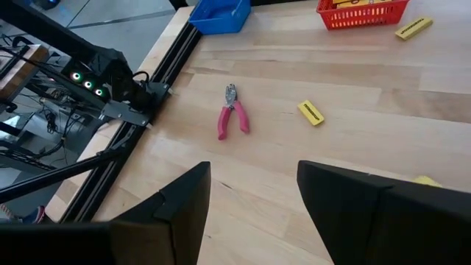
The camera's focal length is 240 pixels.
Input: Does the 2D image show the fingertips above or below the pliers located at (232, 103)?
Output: below
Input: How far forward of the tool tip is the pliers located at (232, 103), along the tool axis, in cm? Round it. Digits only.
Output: 39
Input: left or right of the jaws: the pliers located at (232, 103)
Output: left
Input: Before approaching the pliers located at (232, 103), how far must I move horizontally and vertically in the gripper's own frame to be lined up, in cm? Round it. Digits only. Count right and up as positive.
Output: -2, -7
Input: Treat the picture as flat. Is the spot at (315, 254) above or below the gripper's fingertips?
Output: below
